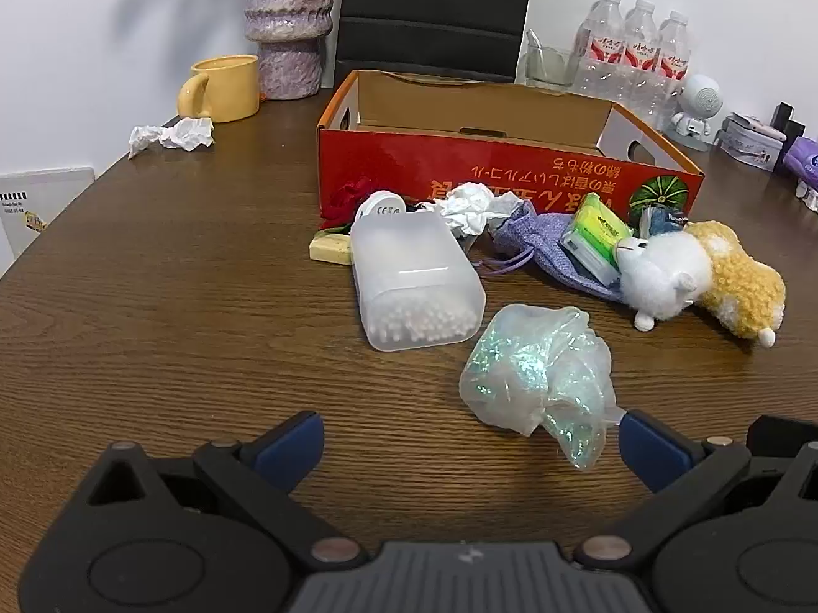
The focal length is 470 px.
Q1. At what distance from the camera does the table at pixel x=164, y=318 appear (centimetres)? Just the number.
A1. 23.8

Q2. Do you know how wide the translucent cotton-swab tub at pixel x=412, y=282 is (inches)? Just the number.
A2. 2.5

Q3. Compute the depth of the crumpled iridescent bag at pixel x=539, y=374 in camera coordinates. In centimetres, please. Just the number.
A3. 18.4

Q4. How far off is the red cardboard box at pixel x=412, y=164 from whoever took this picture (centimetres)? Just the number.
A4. 33.6

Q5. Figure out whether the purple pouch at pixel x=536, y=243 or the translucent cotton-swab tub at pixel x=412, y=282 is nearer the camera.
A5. translucent cotton-swab tub

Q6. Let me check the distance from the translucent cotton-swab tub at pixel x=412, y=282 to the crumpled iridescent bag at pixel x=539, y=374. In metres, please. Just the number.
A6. 0.086

